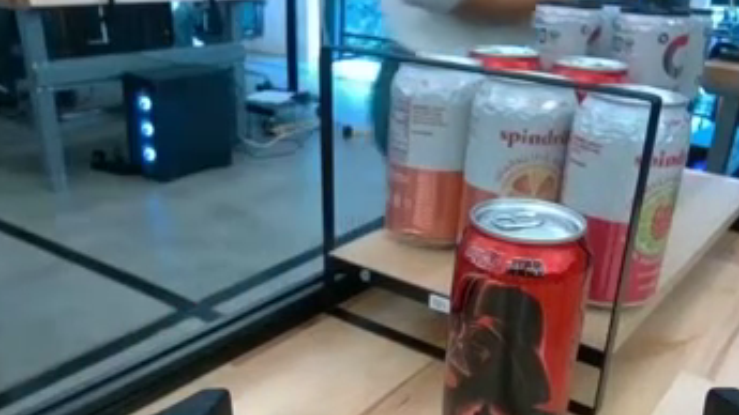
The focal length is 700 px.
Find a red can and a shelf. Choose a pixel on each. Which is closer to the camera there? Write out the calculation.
Red can: pixel (517, 328), depth ≈ 31.3 cm
Shelf: pixel (720, 208), depth ≈ 59.9 cm
Comparison: 31.3 < 59.9
Answer: red can
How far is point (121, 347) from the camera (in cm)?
188.0
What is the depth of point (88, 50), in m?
2.965
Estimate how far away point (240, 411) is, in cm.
36.9
